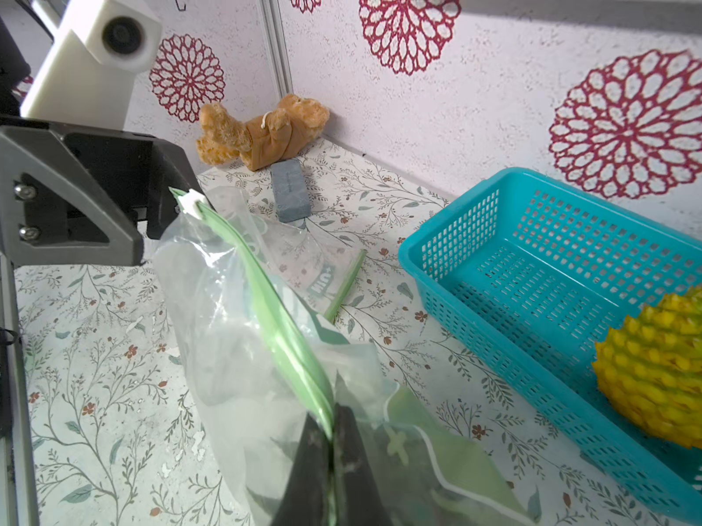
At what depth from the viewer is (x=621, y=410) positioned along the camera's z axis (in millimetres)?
330

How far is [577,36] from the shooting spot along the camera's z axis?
37.7 cm

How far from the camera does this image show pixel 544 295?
17.50 inches

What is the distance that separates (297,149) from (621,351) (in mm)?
654

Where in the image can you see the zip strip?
[277, 318]

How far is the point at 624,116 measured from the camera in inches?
15.35

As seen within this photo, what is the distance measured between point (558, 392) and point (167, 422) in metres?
0.425

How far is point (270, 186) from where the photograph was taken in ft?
2.158

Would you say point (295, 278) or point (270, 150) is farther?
point (270, 150)

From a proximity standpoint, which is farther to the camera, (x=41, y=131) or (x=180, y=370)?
(x=180, y=370)

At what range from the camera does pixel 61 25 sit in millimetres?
144

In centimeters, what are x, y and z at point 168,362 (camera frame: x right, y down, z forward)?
(-26.3, 13.3, 40.5)

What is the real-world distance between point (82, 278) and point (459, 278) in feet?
2.194

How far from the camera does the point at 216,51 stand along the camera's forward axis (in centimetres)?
67.3

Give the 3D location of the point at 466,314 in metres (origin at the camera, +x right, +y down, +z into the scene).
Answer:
(0.117, 0.050, 0.315)

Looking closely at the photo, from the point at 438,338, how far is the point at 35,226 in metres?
0.406

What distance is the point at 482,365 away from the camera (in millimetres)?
387

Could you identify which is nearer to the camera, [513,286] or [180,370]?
[180,370]

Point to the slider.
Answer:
(195, 201)
